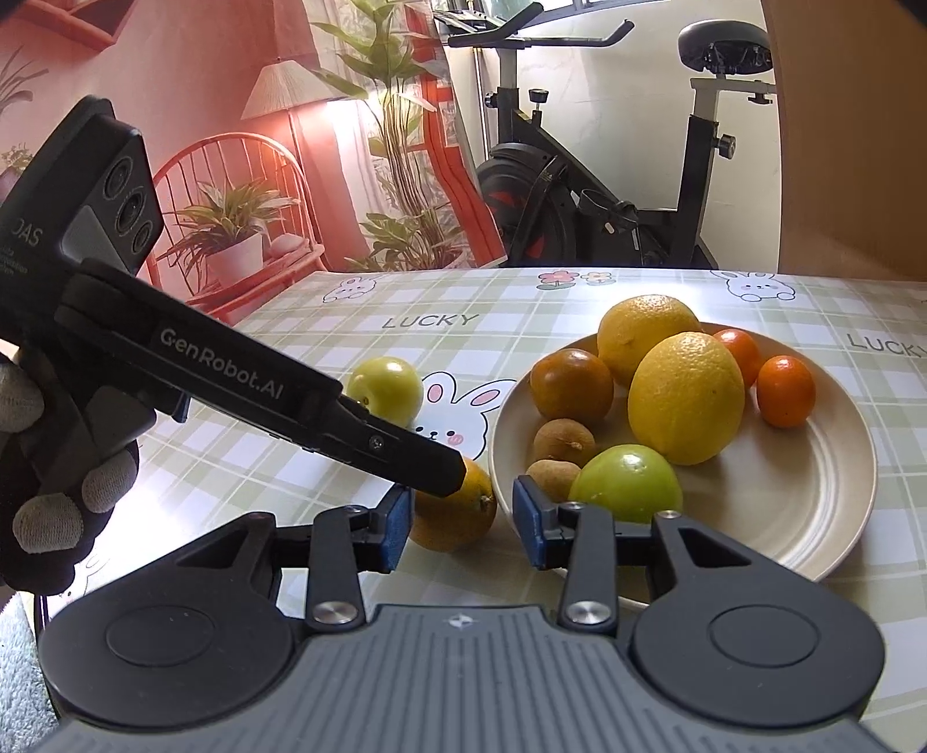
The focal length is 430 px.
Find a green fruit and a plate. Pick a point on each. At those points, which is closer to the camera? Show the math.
Green fruit: pixel (387, 387), depth ≈ 24.0 cm
Plate: pixel (823, 499), depth ≈ 13.6 cm
Comparison: 13.6 < 24.0
Closer: plate
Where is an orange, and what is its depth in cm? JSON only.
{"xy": [458, 516], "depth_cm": 15.3}
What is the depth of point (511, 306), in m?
0.37
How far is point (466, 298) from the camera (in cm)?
41.1
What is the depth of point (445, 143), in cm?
108.5
